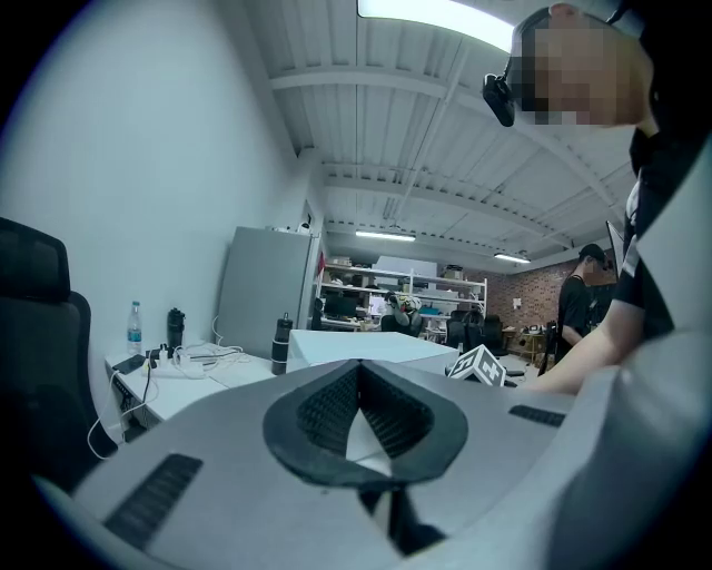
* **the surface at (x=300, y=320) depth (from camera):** 0.92 m
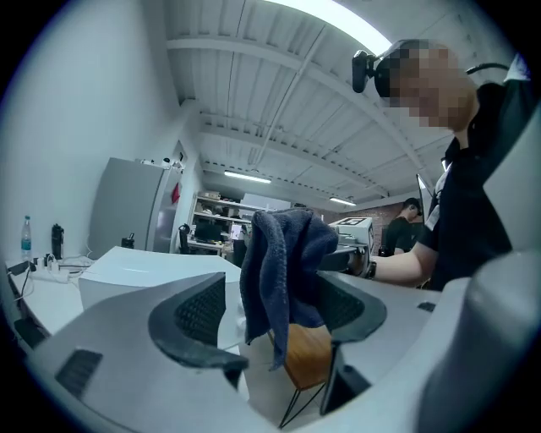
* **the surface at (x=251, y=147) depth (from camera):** 2.58 m
